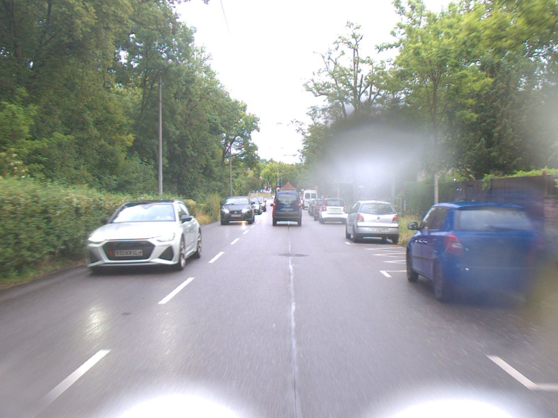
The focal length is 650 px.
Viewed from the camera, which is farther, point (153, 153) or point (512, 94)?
point (153, 153)

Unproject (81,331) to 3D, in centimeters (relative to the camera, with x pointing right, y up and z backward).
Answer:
(-228, -134, -758)

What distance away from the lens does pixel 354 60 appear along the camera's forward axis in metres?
48.1

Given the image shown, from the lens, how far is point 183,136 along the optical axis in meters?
62.5

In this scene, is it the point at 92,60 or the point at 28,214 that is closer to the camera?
the point at 28,214

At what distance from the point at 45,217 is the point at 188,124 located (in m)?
54.9

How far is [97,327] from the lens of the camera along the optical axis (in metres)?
7.75

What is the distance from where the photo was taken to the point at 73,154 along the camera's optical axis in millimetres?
40143

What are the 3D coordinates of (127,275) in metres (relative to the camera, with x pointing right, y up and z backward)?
(-3.10, -1.29, -13.43)

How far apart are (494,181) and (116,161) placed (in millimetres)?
28353

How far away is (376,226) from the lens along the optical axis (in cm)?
2243

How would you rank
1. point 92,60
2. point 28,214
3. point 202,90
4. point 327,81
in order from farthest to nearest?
point 202,90, point 327,81, point 92,60, point 28,214

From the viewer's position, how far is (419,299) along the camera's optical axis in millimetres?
9816

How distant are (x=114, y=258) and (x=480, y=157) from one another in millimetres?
20111

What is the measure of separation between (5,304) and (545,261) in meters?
8.07

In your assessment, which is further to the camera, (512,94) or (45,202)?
(512,94)

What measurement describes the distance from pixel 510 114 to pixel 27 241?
75.6 feet

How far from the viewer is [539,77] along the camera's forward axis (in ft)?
116

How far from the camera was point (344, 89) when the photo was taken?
4730cm

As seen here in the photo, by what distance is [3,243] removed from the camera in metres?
11.5

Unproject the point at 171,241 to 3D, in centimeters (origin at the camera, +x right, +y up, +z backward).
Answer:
(-230, -67, -1395)

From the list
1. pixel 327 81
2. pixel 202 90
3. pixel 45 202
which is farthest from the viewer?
pixel 202 90

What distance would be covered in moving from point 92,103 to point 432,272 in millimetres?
35967
